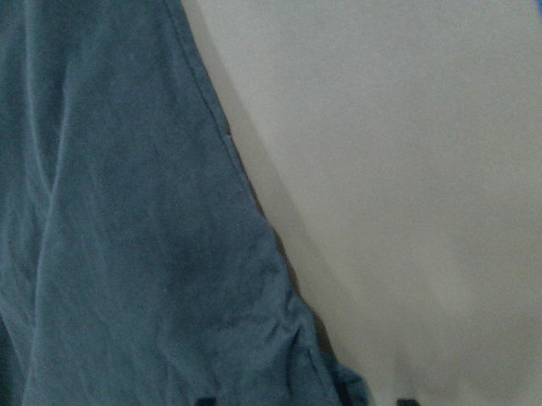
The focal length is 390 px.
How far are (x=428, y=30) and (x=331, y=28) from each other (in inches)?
1.24

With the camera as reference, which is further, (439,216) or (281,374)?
(281,374)

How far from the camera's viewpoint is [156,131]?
0.571ft

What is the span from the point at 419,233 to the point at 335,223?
1.16 inches

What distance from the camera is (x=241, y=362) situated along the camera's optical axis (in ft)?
0.539

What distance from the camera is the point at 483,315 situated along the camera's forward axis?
125 mm

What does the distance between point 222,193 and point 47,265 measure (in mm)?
124

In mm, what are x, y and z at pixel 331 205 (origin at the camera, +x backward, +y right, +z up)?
(-144, 22, -2)

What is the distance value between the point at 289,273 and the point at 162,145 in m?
0.079

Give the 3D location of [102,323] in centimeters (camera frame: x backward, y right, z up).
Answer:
(-21.0, -9.1, -6.5)

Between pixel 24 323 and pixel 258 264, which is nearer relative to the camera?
pixel 258 264

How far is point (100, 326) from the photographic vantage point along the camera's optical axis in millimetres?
212

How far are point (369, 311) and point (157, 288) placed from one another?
0.318 ft

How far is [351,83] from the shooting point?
0.133m

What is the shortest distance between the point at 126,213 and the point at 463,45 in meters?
0.153

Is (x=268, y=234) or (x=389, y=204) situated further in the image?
(x=268, y=234)

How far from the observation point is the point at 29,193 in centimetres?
23.0

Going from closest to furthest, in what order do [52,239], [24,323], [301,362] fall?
1. [301,362]
2. [52,239]
3. [24,323]

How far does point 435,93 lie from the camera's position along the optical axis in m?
0.120

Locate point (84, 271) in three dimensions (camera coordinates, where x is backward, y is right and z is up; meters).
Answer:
(-0.208, -0.100, -0.037)

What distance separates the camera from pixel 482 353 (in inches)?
5.03

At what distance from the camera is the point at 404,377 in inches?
5.60

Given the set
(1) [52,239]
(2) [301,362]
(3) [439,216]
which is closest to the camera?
(3) [439,216]
